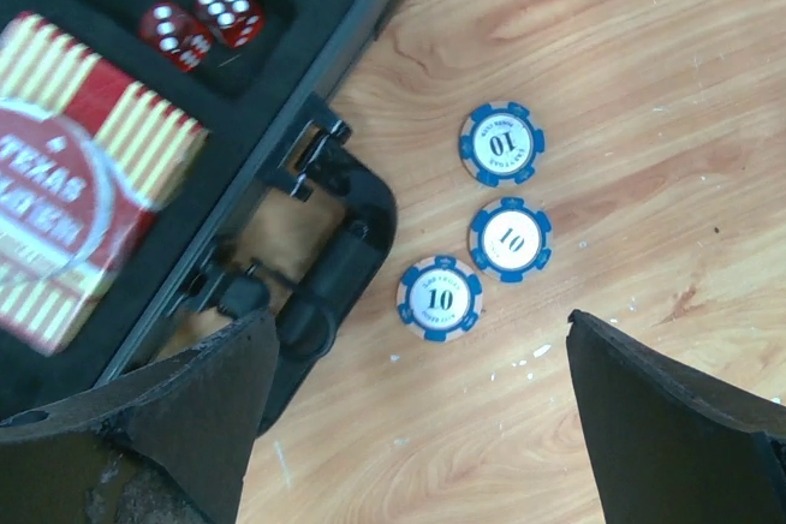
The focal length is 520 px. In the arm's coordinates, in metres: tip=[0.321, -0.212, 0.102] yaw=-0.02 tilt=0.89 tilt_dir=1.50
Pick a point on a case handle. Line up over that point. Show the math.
Case handle: pixel (334, 279)
Going straight down, the gripper lands at: (408, 297)
Gap right in the image ≈ -0.031 m
Gap up in the image ≈ 0.009 m
Image right, in the arm's axes = (cos(yaw), sin(yaw)) = (cos(-0.02), sin(-0.02)) = (1.000, -0.020)
Image up, in the arm's axes = (-sin(yaw), cos(yaw)) = (0.020, 1.000)
Move = gap right × image right + gap up × image up = -0.031 × (1.000, -0.020) + 0.009 × (0.020, 1.000) = (-0.031, 0.010) m
Target = tip + move = (0.321, -0.212) + (-0.031, 0.010) = (0.290, -0.202) m
Distance to move = √((-0.031)² + 0.010²) = 0.033 m
Lined up already (within 0.02 m)? 0.033 ≥ 0.02, so no
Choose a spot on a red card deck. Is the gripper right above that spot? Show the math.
Red card deck: pixel (40, 219)
Going straight down, the gripper lands at: (408, 297)
Gap right in the image ≈ -0.120 m
Gap up in the image ≈ 0.029 m
Image right, in the arm's axes = (cos(yaw), sin(yaw)) = (cos(-0.02), sin(-0.02)) = (1.000, -0.020)
Image up, in the arm's axes = (-sin(yaw), cos(yaw)) = (0.020, 1.000)
Move = gap right × image right + gap up × image up = -0.120 × (1.000, -0.020) + 0.029 × (0.020, 1.000) = (-0.119, 0.031) m
Target = tip + move = (0.321, -0.212) + (-0.119, 0.031) = (0.202, -0.181) m
Distance to move = √((-0.119)² + 0.031²) = 0.123 m
Lined up (within 0.02 m)? 0.123 ≥ 0.02, so no
